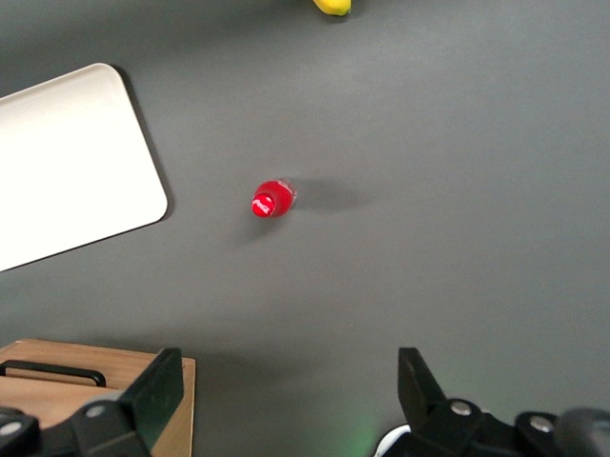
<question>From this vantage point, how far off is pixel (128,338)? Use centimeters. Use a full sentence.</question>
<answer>Pixel (128,338) sits 66.9cm from the camera.</answer>
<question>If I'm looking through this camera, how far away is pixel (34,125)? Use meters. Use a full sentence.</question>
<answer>Pixel (34,125) lies at roughly 0.599m from the camera.</answer>
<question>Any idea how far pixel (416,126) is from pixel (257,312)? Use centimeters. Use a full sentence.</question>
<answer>Taking depth into account, pixel (416,126) and pixel (257,312) are 41.2cm apart.</answer>
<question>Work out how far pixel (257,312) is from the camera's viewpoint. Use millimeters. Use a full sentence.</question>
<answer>The camera sees pixel (257,312) at a depth of 649mm.</answer>
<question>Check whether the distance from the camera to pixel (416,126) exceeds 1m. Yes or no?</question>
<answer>no</answer>
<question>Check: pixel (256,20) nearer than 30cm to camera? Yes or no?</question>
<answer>no</answer>
